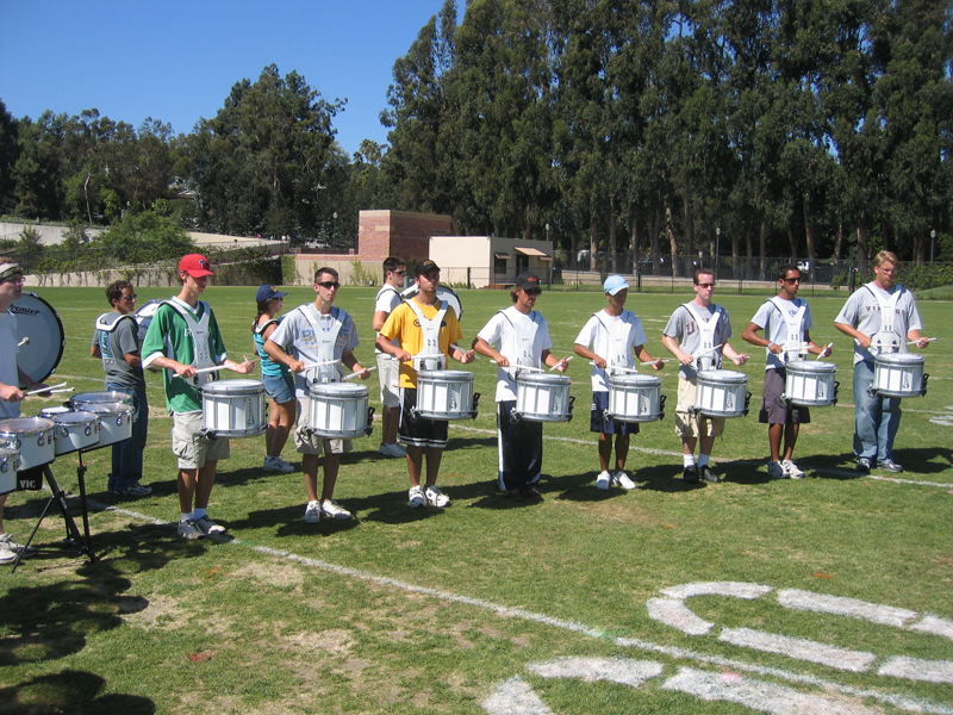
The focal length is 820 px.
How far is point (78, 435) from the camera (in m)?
5.309
